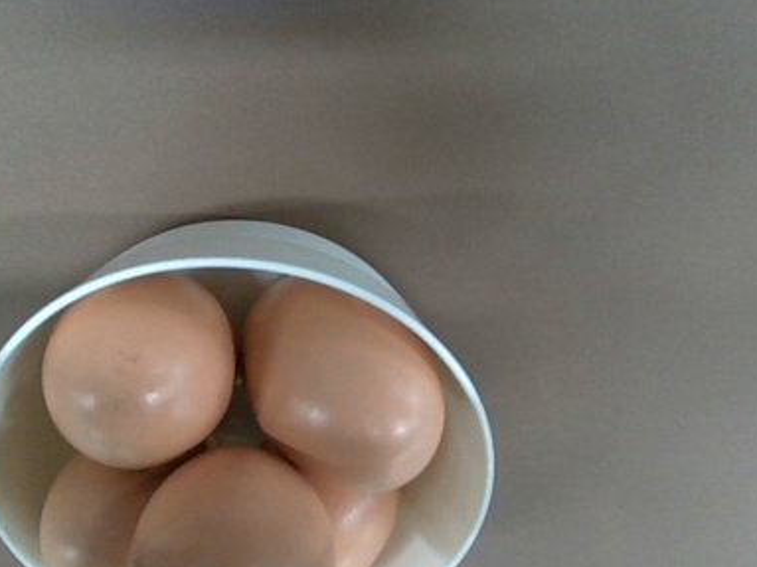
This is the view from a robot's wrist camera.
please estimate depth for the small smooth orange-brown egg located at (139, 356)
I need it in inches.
6.1 in, roughly.
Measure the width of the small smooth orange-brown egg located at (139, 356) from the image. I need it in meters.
About 0.041 m, judging by the image.
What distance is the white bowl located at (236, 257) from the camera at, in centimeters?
Somewhere near 14.8 cm.
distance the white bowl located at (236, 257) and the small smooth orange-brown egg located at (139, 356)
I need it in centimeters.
I get 2.8 cm.
